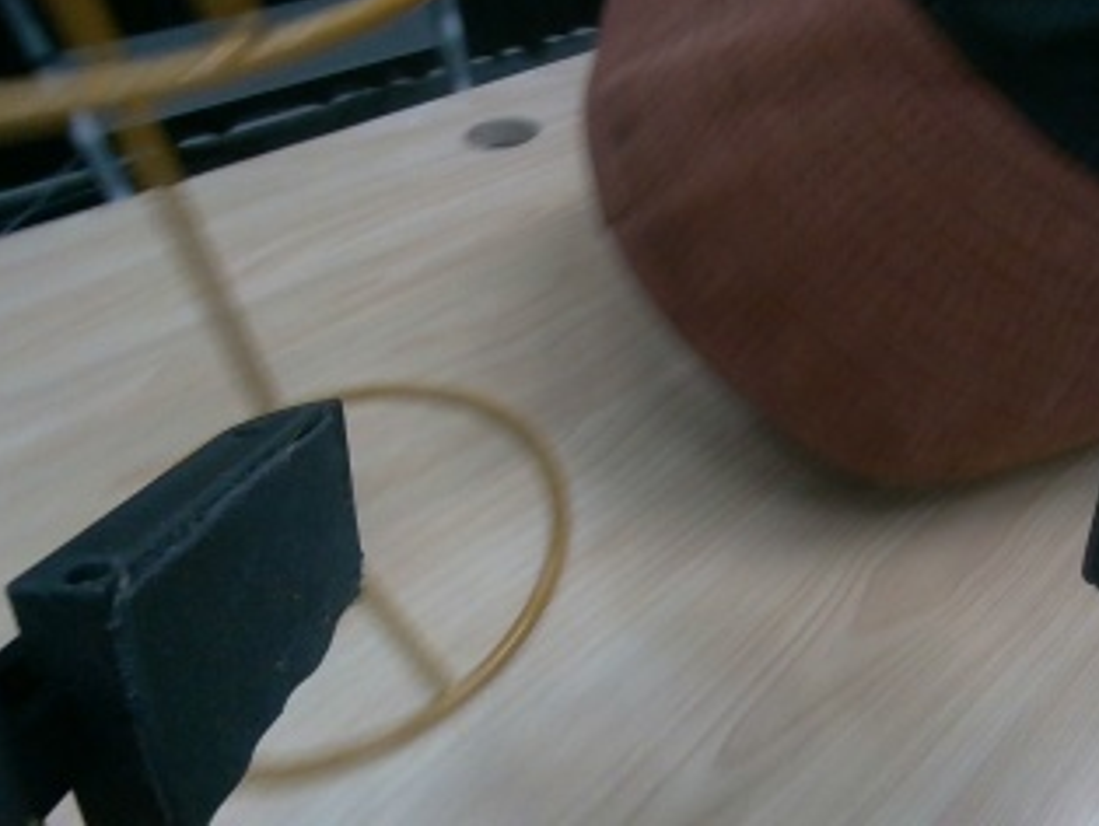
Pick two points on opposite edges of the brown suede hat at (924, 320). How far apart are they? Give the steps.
Physical size ≈ 11.5 cm
Edges: (856, 470), (1021, 110)
Apparent size = √((1021 - 856)² + (470 - 110)²) = 396 px
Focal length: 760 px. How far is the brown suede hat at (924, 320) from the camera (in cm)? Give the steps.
Distance = focal length · physical size / apparent size = 760 · 11.5 / 396 = 22.1 cm
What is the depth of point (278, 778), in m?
0.206
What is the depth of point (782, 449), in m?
0.289
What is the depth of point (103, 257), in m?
0.416
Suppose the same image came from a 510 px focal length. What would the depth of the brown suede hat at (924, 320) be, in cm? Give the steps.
Distance = focal length · physical size / apparent size = 510 · 11.5 / 396 = 14.8 cm
